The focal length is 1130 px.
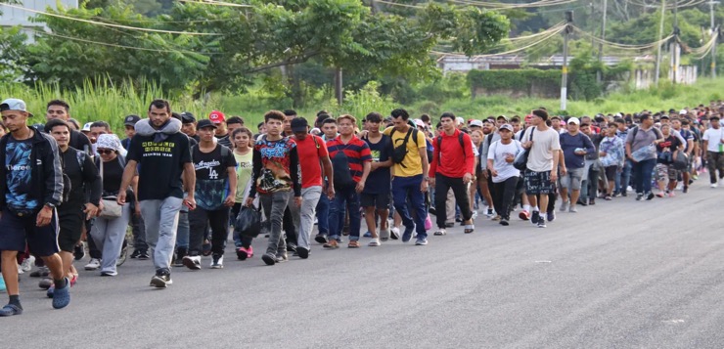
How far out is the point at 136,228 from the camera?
47.4 ft

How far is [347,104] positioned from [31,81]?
9097 mm

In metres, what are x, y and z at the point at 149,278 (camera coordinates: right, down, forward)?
(-2.28, 1.11, 12.12)

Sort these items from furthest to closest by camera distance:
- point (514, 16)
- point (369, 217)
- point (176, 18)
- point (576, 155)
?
point (514, 16) → point (176, 18) → point (576, 155) → point (369, 217)

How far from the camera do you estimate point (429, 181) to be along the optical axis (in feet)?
53.3

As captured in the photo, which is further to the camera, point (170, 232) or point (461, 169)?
point (461, 169)

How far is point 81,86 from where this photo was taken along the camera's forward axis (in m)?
24.0

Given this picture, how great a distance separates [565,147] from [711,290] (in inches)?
439

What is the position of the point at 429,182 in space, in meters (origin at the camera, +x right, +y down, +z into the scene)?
(0.96, 0.11, 16.25)

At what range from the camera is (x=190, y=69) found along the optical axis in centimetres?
2497

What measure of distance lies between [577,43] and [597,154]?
55.3 metres

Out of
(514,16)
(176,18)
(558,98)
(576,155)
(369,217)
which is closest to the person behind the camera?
(369,217)

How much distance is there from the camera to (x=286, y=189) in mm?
13070

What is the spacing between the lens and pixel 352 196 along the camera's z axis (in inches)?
600

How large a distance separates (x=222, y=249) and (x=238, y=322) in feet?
13.0

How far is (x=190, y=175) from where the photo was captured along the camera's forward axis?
1138 centimetres

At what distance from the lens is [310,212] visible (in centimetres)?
1361

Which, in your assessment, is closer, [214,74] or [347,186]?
[347,186]

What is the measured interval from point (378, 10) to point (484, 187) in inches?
819

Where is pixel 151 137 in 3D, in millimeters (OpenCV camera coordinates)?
(-2090, -369, 11234)

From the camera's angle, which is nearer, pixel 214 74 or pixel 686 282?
pixel 686 282

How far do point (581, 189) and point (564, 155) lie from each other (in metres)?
2.37

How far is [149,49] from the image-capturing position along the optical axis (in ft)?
79.6
